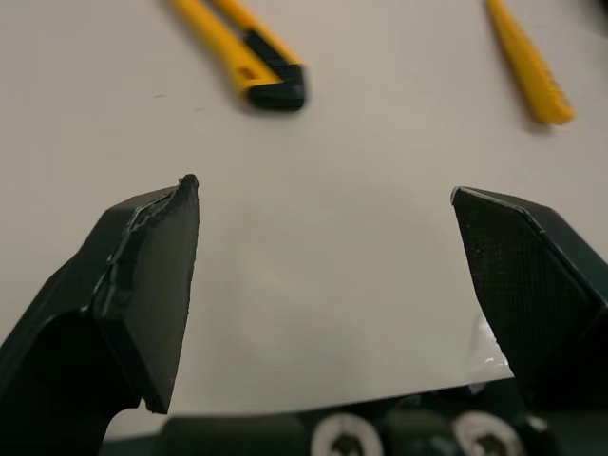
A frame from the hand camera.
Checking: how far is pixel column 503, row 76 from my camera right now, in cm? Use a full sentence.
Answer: Pixel column 503, row 76 is at a depth of 22 cm.
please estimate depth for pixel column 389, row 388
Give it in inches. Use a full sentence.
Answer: Pixel column 389, row 388 lies at roughly 5 in from the camera.
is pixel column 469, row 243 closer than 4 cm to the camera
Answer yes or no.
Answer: no
